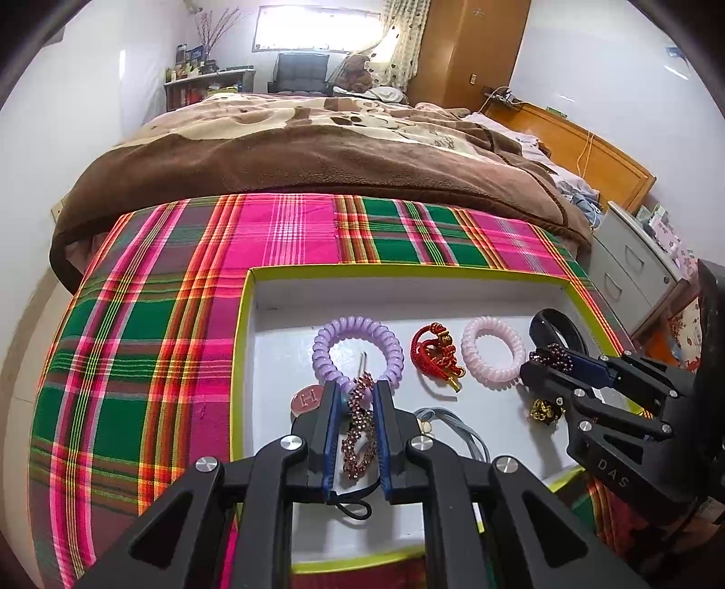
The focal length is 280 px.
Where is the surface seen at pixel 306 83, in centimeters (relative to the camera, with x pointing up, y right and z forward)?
(202.4, -45.8, 175.1)

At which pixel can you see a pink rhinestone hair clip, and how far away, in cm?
[360,435], 12.8 cm

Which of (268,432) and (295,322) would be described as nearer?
(268,432)

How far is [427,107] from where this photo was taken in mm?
1206

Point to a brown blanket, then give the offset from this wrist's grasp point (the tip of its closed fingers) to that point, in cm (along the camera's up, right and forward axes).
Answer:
[317, 159], offset (37.8, -9.1, 40.2)

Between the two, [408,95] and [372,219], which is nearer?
[372,219]

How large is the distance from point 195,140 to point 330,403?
0.722m

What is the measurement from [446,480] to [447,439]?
81 millimetres

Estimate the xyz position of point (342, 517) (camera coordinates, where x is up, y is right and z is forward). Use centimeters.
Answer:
(-9.2, -0.8, 10.3)

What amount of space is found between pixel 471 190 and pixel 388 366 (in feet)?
2.023

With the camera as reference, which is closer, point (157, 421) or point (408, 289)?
point (157, 421)

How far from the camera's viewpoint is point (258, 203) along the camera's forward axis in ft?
0.843

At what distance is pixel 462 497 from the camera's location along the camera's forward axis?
2.19 inches

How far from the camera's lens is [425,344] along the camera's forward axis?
16.5 centimetres

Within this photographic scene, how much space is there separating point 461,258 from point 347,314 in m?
0.139

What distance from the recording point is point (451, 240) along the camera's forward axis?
268 millimetres

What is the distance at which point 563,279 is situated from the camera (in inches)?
8.41

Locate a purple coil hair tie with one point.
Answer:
(326,340)

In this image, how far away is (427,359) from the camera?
0.160m

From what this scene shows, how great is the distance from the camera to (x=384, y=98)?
186.7 centimetres
